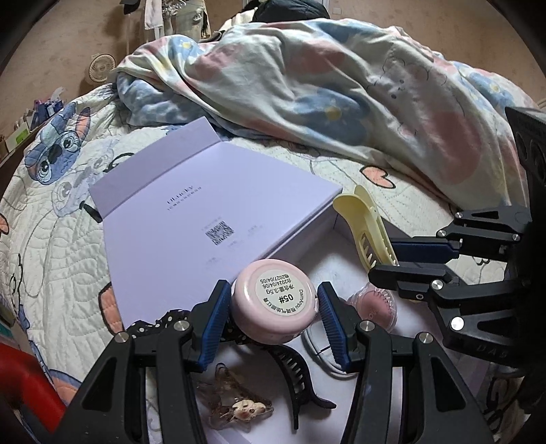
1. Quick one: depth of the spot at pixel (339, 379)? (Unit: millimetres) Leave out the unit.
137
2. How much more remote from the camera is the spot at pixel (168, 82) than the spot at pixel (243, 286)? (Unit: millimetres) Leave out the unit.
253
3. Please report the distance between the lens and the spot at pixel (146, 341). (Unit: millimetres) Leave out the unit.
67
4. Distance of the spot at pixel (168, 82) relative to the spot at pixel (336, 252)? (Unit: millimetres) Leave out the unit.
507
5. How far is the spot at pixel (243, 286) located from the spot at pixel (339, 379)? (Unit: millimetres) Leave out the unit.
124
